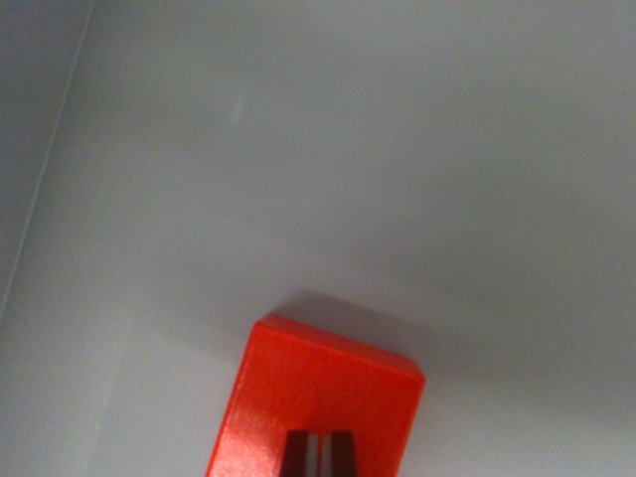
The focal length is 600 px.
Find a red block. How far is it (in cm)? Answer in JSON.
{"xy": [308, 378], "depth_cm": 14.8}
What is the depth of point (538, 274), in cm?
16.3
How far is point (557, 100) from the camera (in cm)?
16.2
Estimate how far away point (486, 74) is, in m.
0.16
